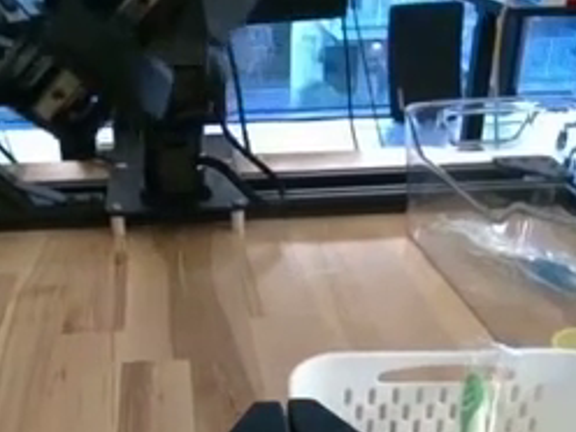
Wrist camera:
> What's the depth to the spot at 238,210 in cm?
67.2cm
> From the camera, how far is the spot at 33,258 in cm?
60.7cm
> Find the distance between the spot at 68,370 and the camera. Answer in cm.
46.6cm
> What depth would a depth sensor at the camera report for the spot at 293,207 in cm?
70.2cm
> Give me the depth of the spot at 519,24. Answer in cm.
252.9cm
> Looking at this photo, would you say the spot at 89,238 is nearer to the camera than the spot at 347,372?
no
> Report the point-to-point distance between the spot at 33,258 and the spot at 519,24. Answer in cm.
222.9cm
